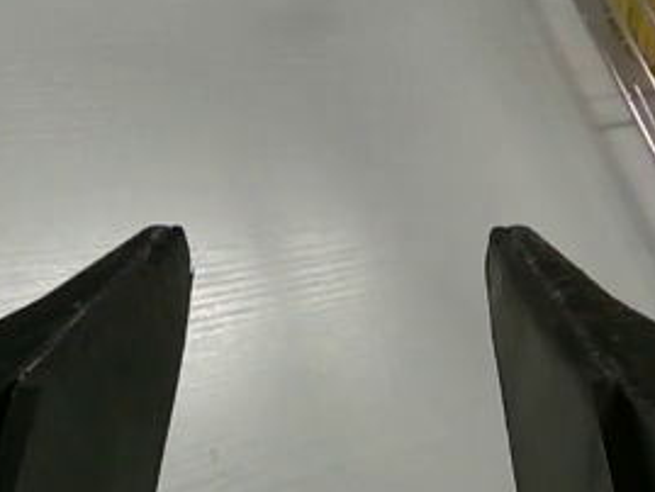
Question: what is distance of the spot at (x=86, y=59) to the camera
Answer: 45.1 cm.

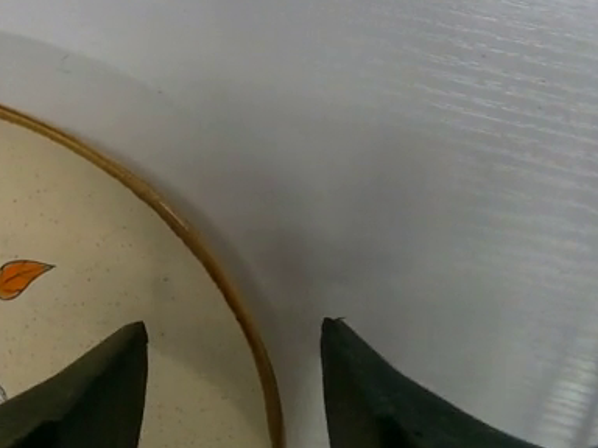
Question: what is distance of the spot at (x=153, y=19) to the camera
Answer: 14.9 cm.

